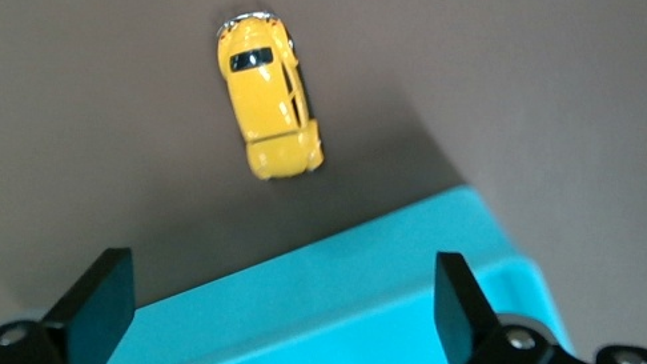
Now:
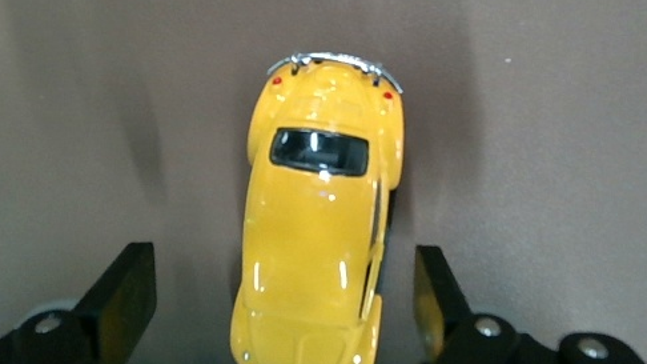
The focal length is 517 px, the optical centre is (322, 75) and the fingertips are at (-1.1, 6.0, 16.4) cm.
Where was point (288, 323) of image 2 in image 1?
[271, 144]
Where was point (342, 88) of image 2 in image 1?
[253, 28]
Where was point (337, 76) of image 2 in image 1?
[248, 24]
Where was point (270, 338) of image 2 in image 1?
[267, 155]
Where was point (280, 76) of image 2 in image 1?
[223, 34]
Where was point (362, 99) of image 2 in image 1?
[263, 30]
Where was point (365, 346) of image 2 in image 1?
[313, 144]
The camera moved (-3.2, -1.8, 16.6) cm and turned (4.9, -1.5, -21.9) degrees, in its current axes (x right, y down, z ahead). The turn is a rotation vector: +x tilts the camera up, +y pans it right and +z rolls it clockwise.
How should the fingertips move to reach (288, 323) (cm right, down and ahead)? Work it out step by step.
Same point in image 1: (271, 144)
Lens distortion: small
Corrected for the turn = (271, 144) rotated by (-4.9, 1.5, 21.9) degrees = (253, 166)
Disparity in y = 166 - 323 = -157 px
Pixels from centre = 166 - 75 = 91 px
Depth = (focal length * move down - pixels from centre * move ahead) / disparity = (517 * (-1.8) - 91 * 16.6) / (-157) = (-930.6 - 1510.6) / (-157) = -2441.2 / (-157) = 15.5 cm
Right of the camera = (x - centre x) * depth / focal length = (288 - 322) * 15.5 / 517 = -1.0 cm
Down from the camera = (y - centre y) * depth / focal length = (323 - 75) * 15.5 / 517 = 7.4 cm
From the fingertips = (right, down, depth) - fingertips = (-1.0, 7.4, 15.5) - (-1.1, 6.0, 16.4) = (0.1, 1.4, -0.9) cm
Between the fingers? maybe
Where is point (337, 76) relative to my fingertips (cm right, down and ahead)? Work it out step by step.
Same point in image 1: (248, 24)
Lens distortion: small
Corrected for the turn = (248, 24) rotated by (-4.9, 1.5, 21.9) degrees = (278, 46)
Disparity in x = 278 - 337 = -59 px
Pixels from centre = 278 - 322 = -44 px
Depth = (focal length * move right - pixels from centre * move ahead) / disparity = (517 * (-3.2) - (-44) * 16.6) / (-59) = (-1654.4 - (-730.4)) / (-59) = -924 / (-59) = 15.7 cm
Right of the camera = (x - centre x) * depth / focal length = (337 - 322) * 15.7 / 517 = 0.5 cm
Down from the camera = (y - centre y) * depth / focal length = (76 - 75) * 15.7 / 517 = 0.0 cm
From the fingertips = (right, down, depth) - fingertips = (0.5, 0.0, 15.7) - (-1.1, 6.0, 16.4) = (1.6, -6.0, -0.7) cm
Between the fingers? no
